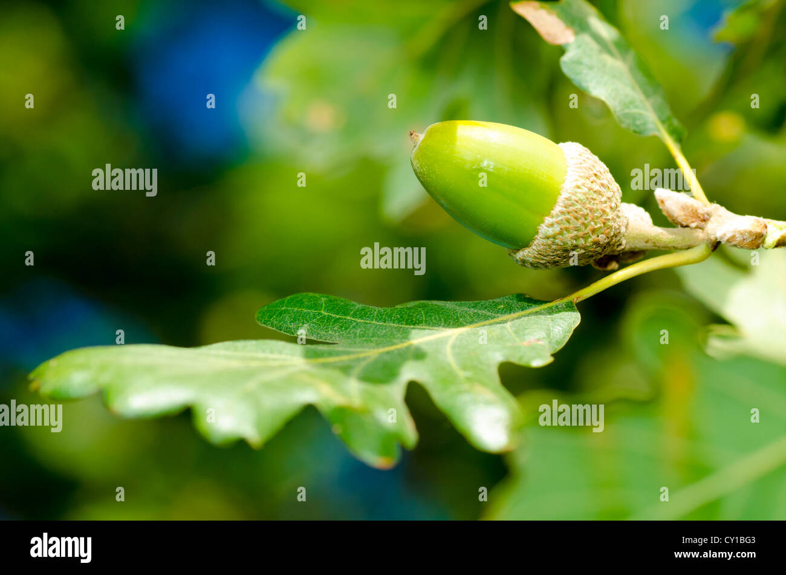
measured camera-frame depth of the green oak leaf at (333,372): 9.6 centimetres.
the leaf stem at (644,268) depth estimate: 10.7 centimetres.
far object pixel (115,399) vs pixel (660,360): Pixel (660,360).
